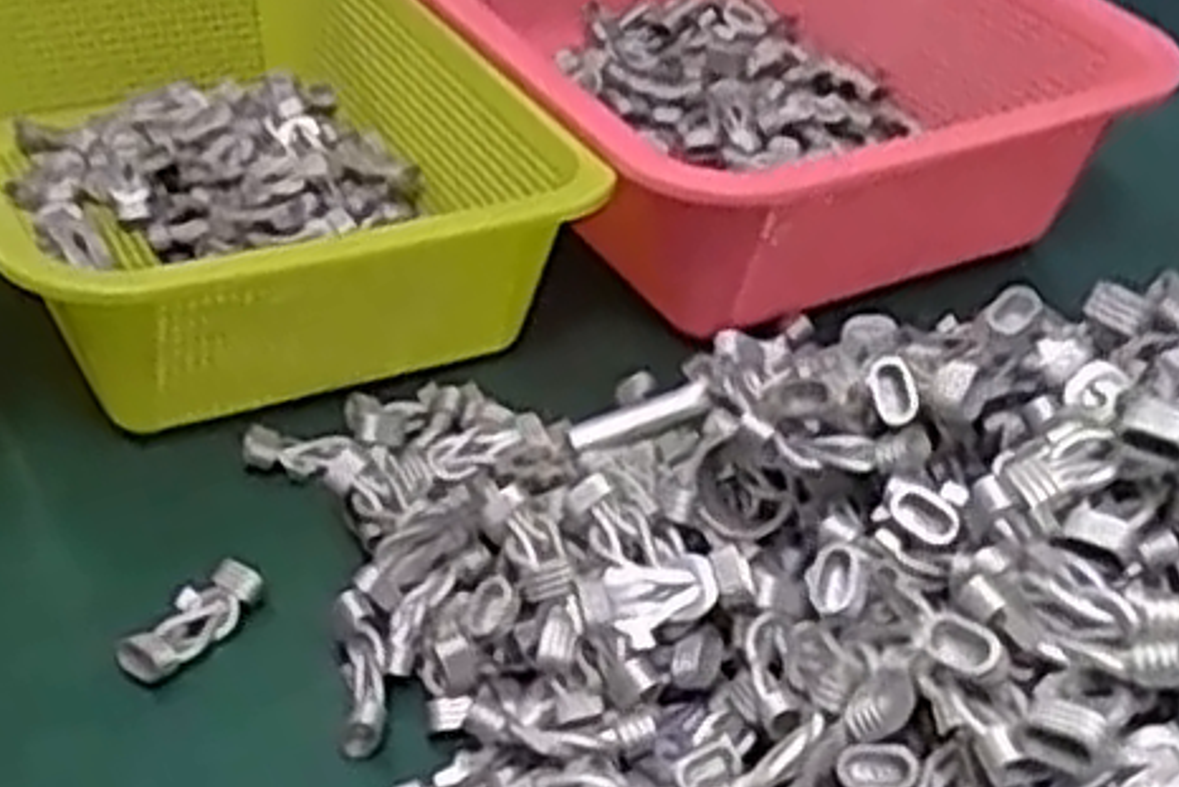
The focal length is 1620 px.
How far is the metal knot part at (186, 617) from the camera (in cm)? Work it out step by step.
Edges: (124, 673), (260, 573)
Physical size ≈ 4.6 cm
Size in the image = sqrt((260 - 124)^2 + (673 - 573)^2) = 169 px
Depth = focal length * physical size / size in the image = 1620 * 4.6 / 169 = 44.1 cm
